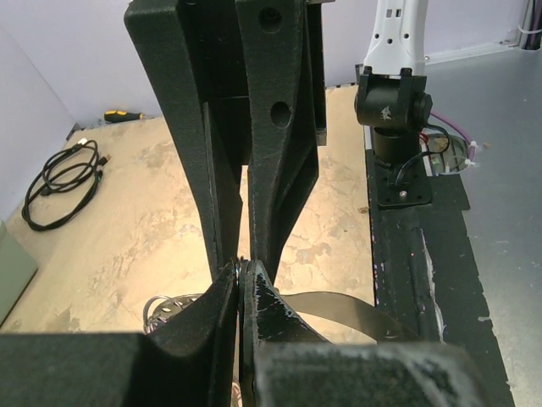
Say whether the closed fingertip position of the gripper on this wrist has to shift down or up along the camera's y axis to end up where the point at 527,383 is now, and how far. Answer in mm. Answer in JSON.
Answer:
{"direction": "down", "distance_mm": 136}

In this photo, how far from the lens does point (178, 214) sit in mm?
602

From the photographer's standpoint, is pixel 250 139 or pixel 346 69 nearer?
pixel 250 139

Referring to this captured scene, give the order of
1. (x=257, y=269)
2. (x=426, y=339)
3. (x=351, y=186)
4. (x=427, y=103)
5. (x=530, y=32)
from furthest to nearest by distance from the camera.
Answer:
(x=530, y=32)
(x=351, y=186)
(x=427, y=103)
(x=426, y=339)
(x=257, y=269)

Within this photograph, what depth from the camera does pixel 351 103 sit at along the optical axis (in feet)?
2.263

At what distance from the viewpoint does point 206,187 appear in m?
0.146

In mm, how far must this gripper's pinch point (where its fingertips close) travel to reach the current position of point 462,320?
322

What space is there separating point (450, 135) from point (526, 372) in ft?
1.119

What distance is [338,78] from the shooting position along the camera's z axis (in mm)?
788

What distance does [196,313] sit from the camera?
89 mm

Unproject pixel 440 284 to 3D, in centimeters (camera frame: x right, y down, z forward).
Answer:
(18.9, 9.0, 40.5)

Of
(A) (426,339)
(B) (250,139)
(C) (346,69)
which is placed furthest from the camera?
(C) (346,69)

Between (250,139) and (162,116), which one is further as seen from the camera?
(162,116)

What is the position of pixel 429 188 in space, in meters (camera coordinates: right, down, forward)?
(0.215, -0.020, 0.494)

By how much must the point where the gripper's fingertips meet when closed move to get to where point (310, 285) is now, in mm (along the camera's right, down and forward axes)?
(59, 76, 306)

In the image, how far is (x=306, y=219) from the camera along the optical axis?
527 millimetres

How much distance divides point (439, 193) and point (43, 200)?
735 millimetres

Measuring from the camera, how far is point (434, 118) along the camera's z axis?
597mm

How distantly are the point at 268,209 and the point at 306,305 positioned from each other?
31.8 centimetres

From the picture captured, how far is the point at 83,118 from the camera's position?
3.142 ft

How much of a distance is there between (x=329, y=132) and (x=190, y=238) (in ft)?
0.994

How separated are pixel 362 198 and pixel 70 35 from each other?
2.357ft

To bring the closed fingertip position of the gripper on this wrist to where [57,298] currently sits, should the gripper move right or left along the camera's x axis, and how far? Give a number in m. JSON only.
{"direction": "left", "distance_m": 0.318}

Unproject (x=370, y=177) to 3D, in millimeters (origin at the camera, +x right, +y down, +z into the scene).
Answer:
(148, -38, 544)

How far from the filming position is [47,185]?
75.4 cm

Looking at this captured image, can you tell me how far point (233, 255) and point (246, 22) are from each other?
94 millimetres

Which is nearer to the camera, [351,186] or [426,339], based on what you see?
[426,339]
